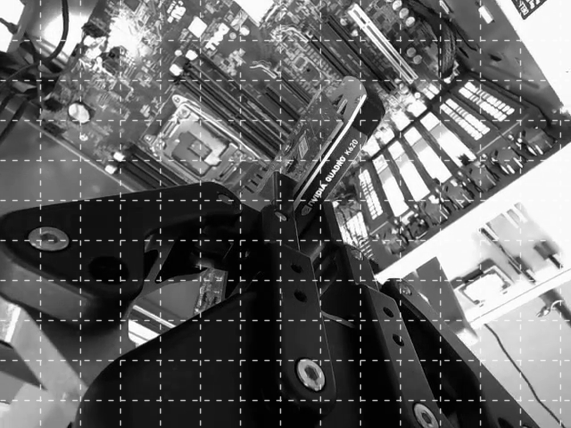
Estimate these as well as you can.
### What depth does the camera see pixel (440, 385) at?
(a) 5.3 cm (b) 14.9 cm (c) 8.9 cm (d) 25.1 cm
(c)

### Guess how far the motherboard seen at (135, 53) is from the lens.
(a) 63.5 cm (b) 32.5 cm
(b)

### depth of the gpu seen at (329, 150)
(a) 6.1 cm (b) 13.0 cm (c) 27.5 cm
(b)

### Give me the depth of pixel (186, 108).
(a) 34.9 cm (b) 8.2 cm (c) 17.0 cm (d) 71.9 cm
(a)

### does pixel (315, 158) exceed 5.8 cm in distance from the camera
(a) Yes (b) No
(a)

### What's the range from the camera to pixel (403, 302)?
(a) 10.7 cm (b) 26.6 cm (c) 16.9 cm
(a)

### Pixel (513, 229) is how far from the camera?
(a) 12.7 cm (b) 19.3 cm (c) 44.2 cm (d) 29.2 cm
(c)

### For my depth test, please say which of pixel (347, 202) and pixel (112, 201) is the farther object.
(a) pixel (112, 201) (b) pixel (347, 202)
(b)

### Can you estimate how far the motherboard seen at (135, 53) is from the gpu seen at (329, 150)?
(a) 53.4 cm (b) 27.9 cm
(b)

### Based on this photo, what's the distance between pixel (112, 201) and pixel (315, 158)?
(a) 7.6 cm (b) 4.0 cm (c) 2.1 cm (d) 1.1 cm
(a)

